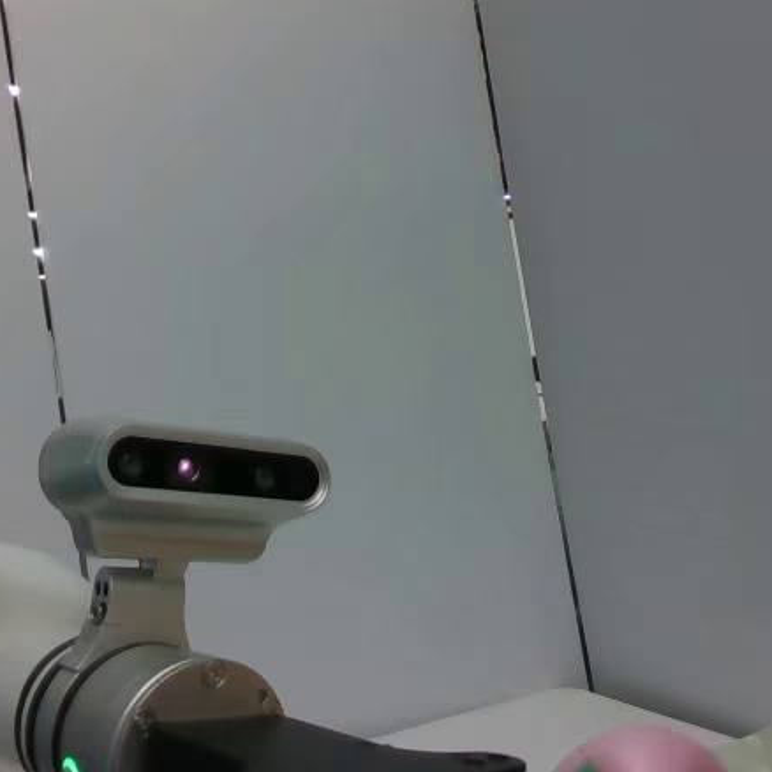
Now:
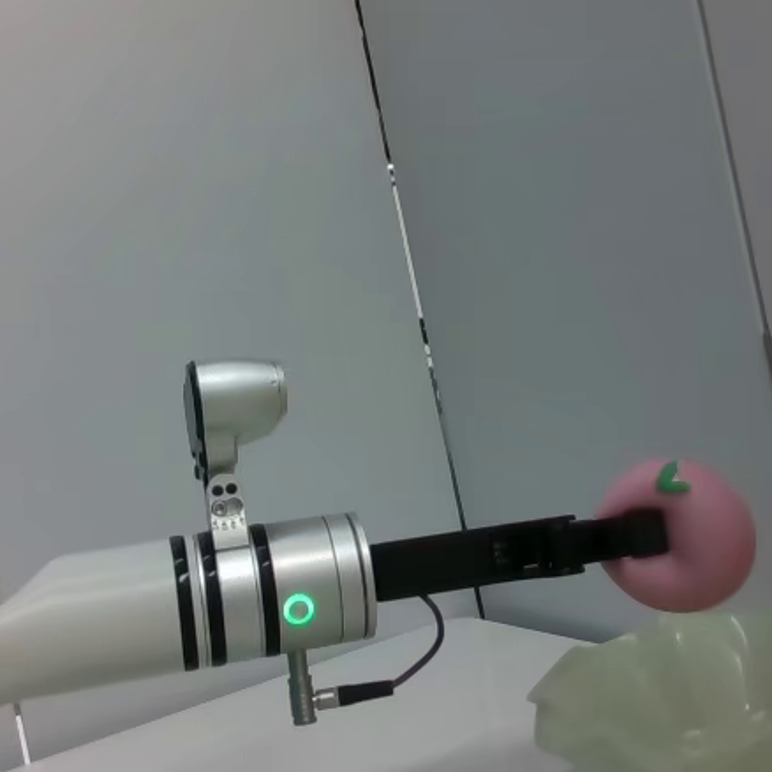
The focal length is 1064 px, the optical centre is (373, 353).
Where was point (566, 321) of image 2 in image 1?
[690, 374]
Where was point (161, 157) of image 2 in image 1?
[275, 185]
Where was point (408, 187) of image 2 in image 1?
[524, 219]
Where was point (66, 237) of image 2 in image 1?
[177, 263]
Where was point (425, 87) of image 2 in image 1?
[549, 120]
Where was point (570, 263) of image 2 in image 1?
[697, 313]
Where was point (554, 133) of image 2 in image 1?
[685, 174]
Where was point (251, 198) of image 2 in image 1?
[363, 229]
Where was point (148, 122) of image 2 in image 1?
[265, 150]
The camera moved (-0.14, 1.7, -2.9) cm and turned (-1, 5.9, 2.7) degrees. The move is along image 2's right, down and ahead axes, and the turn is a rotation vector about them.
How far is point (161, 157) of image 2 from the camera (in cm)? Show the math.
Same point in image 1: (275, 185)
Lens distortion: small
Without the rotation = (275, 185) rotated by (1, -5.9, -2.7) degrees = (154, 171)
Shift in y = 171 - 157 = 14 px
Pixels from centre = 171 - 353 = -182 px
Depth = (focal length * move down - pixels from centre * move ahead) / shift = (1064 * 1.7 - (-182) * (-2.9)) / 14 = (1808.8 - 527.8) / 14 = 1281 / 14 = 91.5 cm
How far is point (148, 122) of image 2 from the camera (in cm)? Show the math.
Same point in image 1: (265, 150)
Lens distortion: small
Without the rotation = (265, 150) rotated by (1, -5.9, -2.7) degrees = (142, 135)
Shift in y = 135 - 122 = 13 px
Pixels from centre = 135 - 353 = -218 px
Depth = (focal length * move down - pixels from centre * move ahead) / shift = (1064 * 1.7 - (-218) * (-2.9)) / 13 = (1808.8 - 632.2) / 13 = 1176.6 / 13 = 90.5 cm
